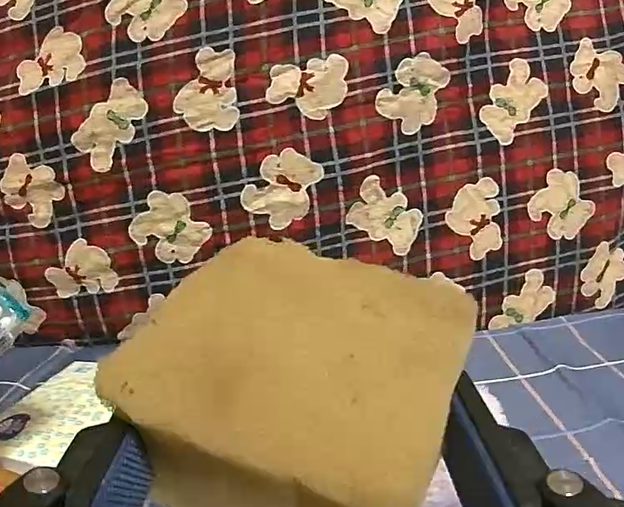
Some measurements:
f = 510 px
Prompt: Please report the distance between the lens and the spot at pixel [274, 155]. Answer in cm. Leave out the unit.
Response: 45.5

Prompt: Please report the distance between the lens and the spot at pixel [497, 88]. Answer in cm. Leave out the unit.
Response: 45.9

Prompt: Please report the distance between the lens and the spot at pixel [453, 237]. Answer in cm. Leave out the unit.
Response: 49.1

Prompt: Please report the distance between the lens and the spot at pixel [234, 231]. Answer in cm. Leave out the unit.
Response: 47.1

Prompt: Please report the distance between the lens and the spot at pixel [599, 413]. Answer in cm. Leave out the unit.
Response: 31.9

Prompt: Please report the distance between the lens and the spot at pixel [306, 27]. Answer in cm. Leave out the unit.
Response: 42.8

